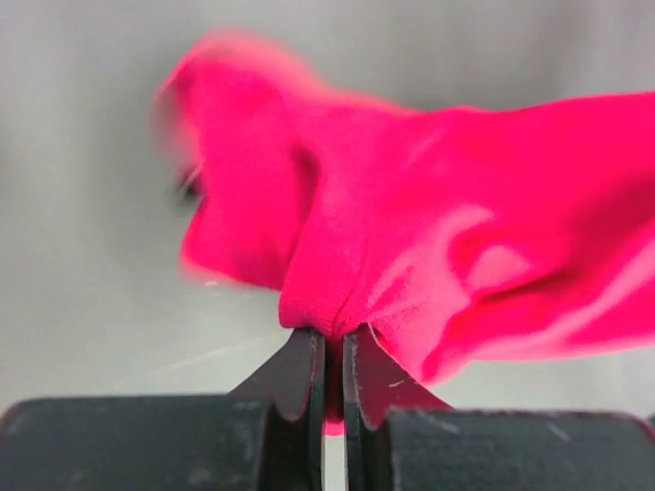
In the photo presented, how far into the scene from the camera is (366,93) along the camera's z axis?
0.974 ft

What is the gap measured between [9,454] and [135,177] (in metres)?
0.243

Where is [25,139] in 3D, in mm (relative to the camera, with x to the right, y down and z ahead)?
(-158, -55, 235)

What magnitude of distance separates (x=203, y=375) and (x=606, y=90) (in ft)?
1.251

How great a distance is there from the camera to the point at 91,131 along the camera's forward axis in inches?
9.65

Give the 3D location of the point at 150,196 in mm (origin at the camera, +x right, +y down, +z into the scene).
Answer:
(-101, -28, 257)

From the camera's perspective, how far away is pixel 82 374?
249 mm

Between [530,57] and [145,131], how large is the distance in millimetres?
281

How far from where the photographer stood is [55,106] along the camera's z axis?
239 mm

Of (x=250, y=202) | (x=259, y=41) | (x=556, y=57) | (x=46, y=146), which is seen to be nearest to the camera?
(x=250, y=202)

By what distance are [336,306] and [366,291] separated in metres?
0.012

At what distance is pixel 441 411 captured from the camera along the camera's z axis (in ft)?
0.109

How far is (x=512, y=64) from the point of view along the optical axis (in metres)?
0.333

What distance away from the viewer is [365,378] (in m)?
0.084

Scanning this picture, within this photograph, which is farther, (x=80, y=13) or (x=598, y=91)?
(x=598, y=91)

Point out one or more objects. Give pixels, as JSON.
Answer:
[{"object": "cloth", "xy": [443, 243]}]

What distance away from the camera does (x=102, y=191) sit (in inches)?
9.78

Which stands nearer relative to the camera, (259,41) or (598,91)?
(259,41)
